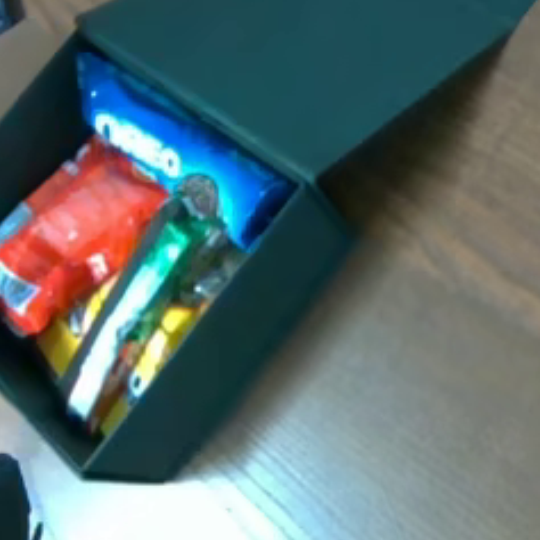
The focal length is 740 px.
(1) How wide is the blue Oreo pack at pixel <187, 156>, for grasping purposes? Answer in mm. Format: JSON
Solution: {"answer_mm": 37}
